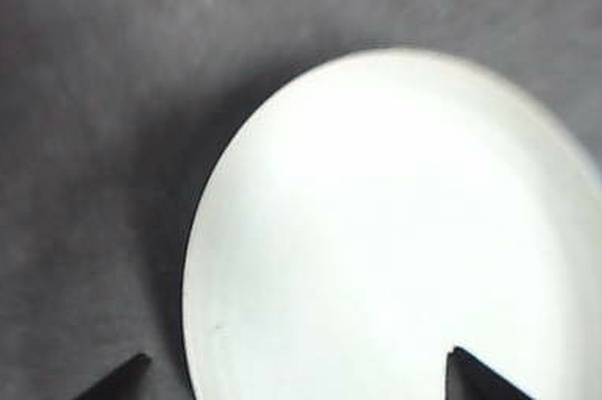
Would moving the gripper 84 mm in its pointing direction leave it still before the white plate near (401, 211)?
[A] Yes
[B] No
[A]
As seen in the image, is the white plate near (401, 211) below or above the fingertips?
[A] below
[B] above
[B]
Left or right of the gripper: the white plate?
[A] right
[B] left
[A]
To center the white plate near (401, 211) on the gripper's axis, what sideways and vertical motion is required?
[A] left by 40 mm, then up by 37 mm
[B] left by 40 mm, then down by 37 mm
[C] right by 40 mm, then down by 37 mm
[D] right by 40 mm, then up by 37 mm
[C]
